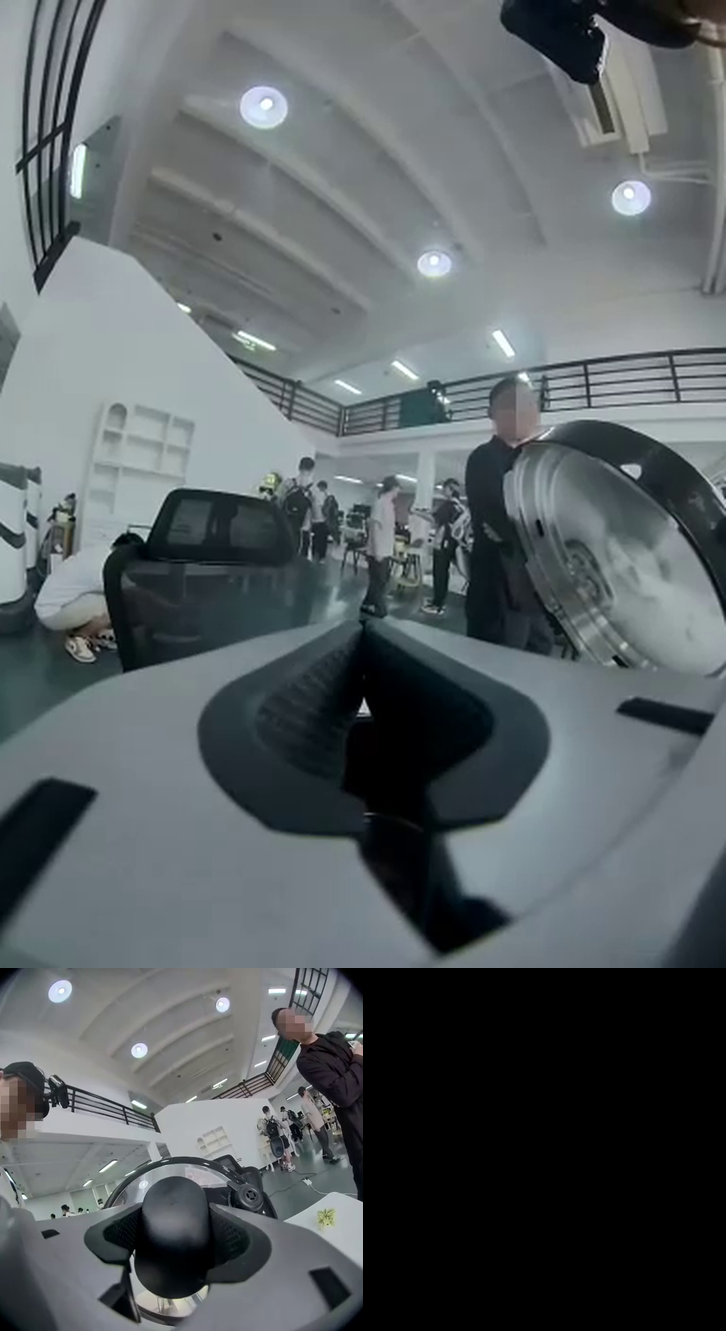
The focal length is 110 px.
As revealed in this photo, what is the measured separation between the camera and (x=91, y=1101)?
214.9cm

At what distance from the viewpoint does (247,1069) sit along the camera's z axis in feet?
20.24

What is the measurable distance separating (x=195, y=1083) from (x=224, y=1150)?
6136 mm

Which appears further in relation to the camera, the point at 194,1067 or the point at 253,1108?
the point at 194,1067

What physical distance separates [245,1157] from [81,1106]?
496.5 cm

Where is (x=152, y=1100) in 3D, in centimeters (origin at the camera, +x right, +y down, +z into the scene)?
(-167.5, -280.7, 573.6)

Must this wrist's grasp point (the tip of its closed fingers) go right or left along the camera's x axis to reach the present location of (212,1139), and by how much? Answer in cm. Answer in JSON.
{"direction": "right", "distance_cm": 112.5}

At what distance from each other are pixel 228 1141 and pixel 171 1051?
5.46 m

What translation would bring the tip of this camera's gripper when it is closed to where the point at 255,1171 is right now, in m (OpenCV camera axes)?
(0.505, 0.094, 0.533)

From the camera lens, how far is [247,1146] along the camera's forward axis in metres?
3.35

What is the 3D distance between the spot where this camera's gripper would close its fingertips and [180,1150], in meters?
4.19

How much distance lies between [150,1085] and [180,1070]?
2.12 m

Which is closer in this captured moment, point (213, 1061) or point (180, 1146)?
point (180, 1146)

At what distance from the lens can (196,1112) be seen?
158.81 inches

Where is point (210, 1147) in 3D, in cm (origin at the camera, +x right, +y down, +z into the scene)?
(103.4, -6.2, 370.8)

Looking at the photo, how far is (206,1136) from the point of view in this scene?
12.395 feet

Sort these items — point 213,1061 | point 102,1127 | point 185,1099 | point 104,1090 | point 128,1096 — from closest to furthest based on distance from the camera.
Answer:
point 102,1127 < point 104,1090 < point 128,1096 < point 213,1061 < point 185,1099

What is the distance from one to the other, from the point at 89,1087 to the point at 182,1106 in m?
3.36

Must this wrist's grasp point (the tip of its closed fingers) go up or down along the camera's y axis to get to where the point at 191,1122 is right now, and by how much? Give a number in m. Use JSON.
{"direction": "up", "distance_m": 1.084}

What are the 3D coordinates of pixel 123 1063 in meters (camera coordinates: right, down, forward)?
(-2.883, -4.315, 4.113)

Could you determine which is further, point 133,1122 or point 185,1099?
point 185,1099

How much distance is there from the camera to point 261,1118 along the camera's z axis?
3.31m

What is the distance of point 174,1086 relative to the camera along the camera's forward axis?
6.89m

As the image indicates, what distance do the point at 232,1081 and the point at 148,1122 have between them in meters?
8.18

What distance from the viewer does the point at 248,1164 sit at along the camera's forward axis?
3321mm

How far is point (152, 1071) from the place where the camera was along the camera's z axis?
5281mm

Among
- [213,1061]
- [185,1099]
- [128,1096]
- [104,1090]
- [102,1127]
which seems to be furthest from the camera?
[185,1099]
